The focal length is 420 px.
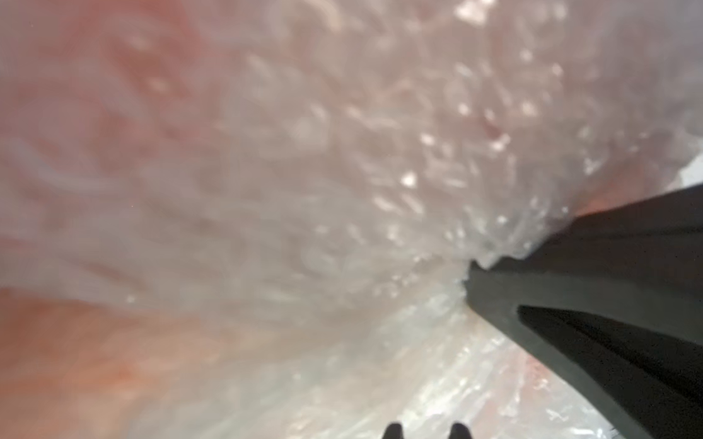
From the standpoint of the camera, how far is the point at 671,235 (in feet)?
0.219

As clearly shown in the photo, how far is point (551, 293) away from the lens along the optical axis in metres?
0.082

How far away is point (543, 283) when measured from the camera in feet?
0.268

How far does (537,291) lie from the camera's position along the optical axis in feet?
0.278

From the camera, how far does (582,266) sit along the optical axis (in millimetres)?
74

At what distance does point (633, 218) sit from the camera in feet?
0.245

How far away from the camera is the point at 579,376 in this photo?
0.091m

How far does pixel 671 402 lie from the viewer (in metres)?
0.081

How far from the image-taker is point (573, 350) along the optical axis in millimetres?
91
